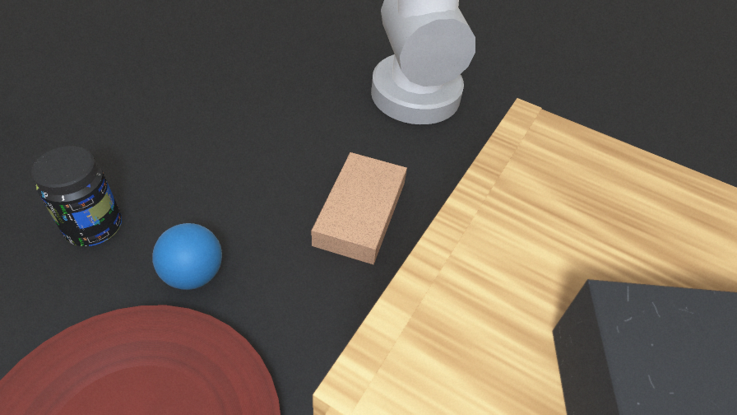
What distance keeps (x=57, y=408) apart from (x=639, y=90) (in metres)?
0.857

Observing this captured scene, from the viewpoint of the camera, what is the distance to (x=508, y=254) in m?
0.265

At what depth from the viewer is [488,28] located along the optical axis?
3.056ft

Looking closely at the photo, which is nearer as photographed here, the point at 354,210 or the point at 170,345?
the point at 170,345

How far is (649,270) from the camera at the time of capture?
265mm

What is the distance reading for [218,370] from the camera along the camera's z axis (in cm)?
50.4

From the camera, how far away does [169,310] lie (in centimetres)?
52.9

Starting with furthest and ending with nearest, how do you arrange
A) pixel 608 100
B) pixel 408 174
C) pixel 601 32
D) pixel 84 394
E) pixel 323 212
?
1. pixel 601 32
2. pixel 608 100
3. pixel 408 174
4. pixel 323 212
5. pixel 84 394

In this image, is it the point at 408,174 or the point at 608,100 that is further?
the point at 608,100

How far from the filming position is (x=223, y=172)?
2.220 ft

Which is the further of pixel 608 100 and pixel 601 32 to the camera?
pixel 601 32

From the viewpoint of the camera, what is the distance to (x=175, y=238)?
0.528 meters

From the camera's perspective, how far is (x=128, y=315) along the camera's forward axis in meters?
0.524

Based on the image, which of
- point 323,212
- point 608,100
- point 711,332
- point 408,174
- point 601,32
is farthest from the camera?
point 601,32

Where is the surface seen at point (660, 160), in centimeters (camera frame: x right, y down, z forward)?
(16.8, -2.7, 31.7)

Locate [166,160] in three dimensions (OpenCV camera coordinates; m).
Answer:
(-0.251, -0.058, 0.683)

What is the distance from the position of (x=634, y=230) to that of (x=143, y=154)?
1.928 ft

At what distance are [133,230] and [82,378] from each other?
0.174 metres

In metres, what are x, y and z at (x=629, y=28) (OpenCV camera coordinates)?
(0.458, -0.314, 0.964)

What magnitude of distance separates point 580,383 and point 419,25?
52.4 centimetres

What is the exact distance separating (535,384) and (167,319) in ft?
1.314

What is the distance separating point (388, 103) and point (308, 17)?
273 mm

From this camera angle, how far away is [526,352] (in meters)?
0.233
